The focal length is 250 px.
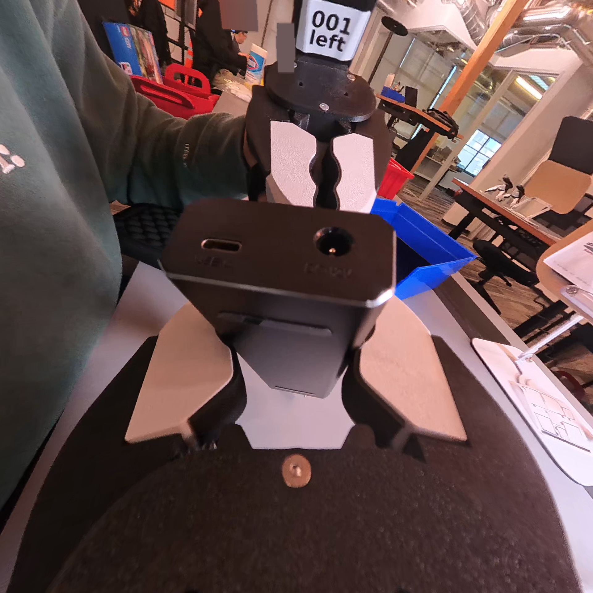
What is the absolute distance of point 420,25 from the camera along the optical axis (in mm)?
4478

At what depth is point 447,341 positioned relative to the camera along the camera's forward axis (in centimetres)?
43.5

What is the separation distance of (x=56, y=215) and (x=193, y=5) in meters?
2.942

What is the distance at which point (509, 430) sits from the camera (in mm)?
60

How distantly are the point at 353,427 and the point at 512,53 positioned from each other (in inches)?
267.64

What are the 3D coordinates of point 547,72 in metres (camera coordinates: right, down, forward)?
(3.744, -3.339, 3.712)

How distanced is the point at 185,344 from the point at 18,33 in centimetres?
22.6

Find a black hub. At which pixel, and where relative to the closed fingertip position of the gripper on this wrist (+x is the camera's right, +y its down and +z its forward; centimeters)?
[282, 288], offset (-0.2, 0.7, -9.4)

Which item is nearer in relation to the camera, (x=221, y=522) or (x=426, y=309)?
(x=221, y=522)

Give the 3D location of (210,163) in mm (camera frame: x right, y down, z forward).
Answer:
(-94, -144, 270)

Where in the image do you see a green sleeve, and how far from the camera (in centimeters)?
(128, 144), 27.9 centimeters

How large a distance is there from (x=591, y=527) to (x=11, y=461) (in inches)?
20.83

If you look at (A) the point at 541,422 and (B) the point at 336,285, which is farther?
(A) the point at 541,422

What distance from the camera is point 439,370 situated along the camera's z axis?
0.249ft

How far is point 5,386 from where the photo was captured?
136 mm

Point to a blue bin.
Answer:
[423, 256]

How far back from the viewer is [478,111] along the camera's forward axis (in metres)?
4.927

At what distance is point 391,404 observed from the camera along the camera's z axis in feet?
0.217

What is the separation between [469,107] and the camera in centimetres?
495.1

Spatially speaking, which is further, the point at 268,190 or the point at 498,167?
the point at 498,167
